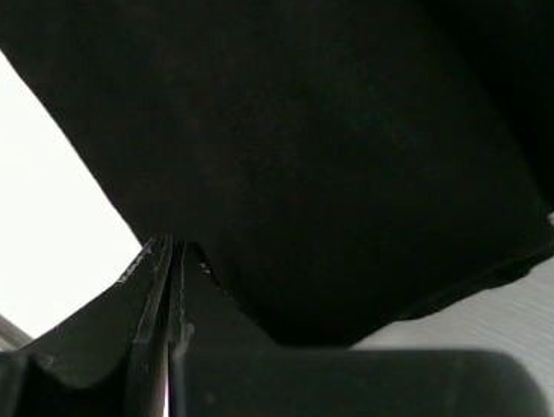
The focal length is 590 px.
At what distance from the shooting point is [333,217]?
0.139m

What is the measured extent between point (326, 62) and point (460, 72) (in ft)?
0.087

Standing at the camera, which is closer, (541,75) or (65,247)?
(541,75)

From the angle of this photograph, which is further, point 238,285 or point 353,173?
point 238,285

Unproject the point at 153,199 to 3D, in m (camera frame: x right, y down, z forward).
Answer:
(-0.040, -0.003, 0.188)

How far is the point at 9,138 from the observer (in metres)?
0.256

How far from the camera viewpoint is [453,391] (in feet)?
0.115

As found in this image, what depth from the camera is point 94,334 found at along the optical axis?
0.084 m

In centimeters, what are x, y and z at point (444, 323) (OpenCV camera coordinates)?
(4.5, 3.1, 16.8)

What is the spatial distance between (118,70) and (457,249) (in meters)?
0.111

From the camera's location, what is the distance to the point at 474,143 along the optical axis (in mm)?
119

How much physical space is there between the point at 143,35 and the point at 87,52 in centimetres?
3.3

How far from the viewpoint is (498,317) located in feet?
0.519

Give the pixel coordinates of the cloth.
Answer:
(320, 43)

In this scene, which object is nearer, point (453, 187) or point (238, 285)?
point (453, 187)

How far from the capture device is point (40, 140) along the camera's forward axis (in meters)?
0.242

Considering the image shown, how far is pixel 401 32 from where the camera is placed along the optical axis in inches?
4.75

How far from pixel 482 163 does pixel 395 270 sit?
0.102ft
